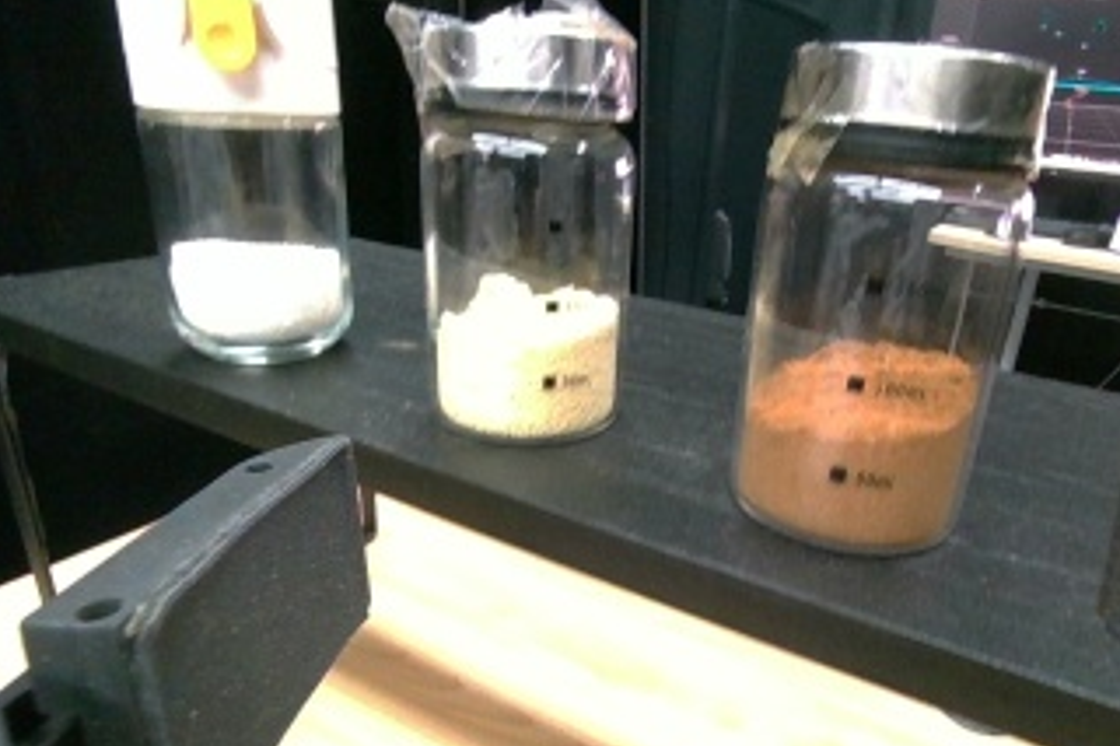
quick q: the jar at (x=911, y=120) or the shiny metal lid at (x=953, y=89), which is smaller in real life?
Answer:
the shiny metal lid
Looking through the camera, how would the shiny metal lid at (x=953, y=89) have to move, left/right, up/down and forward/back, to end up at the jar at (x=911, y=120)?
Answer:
0.3 in left, 0.2 in down, 0.1 in forward
